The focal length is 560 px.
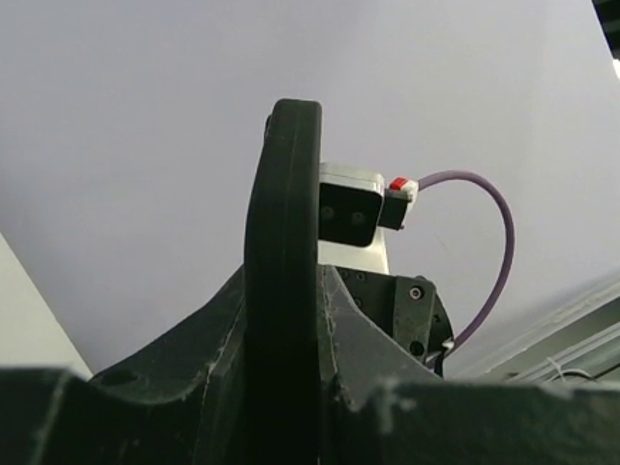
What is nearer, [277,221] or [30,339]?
[277,221]

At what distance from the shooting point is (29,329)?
71.8 cm

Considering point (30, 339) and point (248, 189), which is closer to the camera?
point (30, 339)

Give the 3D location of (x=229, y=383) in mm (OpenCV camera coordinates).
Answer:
(-12, 22, 81)

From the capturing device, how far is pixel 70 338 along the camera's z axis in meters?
0.85

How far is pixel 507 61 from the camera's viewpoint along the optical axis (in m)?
0.85

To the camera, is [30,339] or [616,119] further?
[616,119]

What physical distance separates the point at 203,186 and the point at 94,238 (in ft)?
0.59

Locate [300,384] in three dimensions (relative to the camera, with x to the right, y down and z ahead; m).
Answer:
(-0.002, 0.025, 0.094)

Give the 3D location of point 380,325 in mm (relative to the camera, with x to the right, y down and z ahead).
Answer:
(38, 50, 302)

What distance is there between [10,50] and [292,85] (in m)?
0.40

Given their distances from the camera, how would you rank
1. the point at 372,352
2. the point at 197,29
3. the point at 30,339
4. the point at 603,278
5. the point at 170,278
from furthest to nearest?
the point at 603,278 → the point at 170,278 → the point at 197,29 → the point at 30,339 → the point at 372,352

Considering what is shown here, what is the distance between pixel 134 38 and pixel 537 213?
26.67 inches

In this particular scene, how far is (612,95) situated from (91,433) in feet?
3.30

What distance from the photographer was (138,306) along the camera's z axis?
85.2cm

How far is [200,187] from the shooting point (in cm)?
82.9

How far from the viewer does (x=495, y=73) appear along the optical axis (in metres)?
0.85

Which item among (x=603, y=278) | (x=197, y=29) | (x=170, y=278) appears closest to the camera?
(x=197, y=29)

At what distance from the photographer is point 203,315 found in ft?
0.34

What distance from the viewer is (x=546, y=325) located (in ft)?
3.11

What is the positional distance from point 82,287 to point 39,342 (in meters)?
0.13

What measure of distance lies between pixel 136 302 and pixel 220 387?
2.685ft

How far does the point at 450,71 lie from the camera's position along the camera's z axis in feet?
2.77
